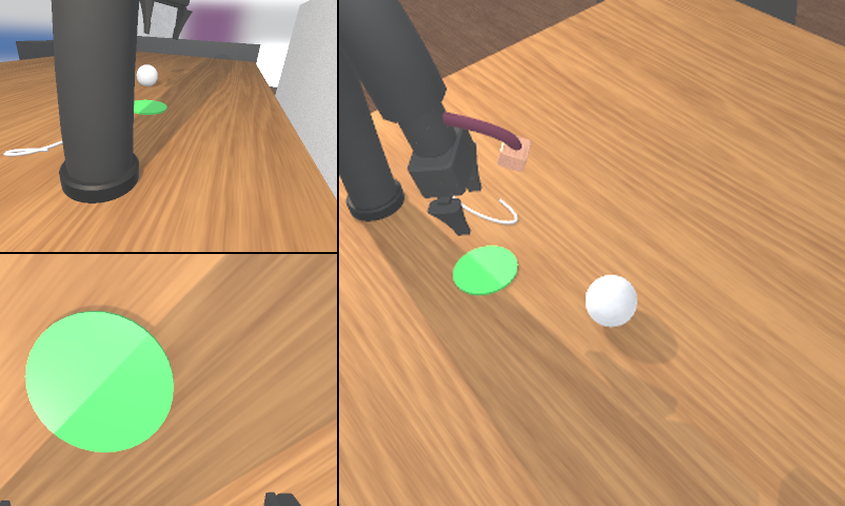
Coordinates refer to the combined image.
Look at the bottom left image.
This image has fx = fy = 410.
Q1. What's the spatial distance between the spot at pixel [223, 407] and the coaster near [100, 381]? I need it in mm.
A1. 79 mm

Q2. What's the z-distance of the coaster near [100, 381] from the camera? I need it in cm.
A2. 25.4 cm

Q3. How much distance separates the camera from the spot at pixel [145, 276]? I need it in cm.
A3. 23.6 cm

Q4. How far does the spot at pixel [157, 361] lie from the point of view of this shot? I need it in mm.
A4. 248 mm

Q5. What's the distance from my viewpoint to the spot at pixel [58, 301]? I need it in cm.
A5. 24.2 cm

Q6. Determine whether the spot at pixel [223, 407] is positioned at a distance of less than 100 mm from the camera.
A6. no

